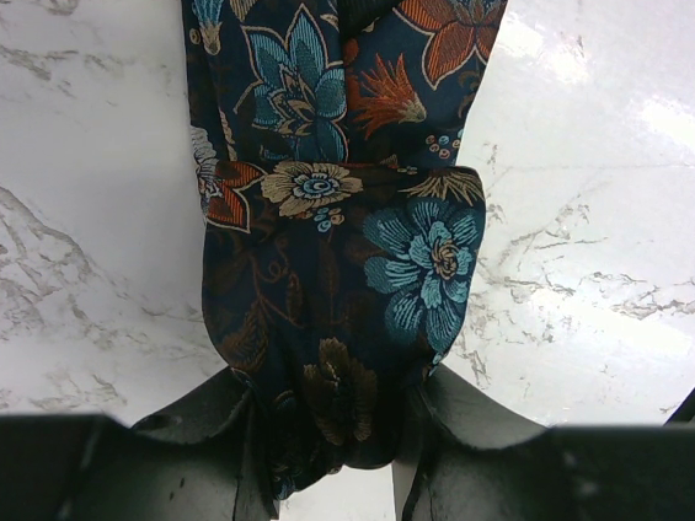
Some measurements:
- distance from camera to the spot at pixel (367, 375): 0.090 m
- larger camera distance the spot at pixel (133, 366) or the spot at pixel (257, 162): the spot at pixel (133, 366)
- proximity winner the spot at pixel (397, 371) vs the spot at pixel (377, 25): the spot at pixel (397, 371)
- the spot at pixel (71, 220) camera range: 0.135 m
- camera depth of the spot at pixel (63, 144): 0.127 m
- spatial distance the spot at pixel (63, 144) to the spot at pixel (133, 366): 0.072 m
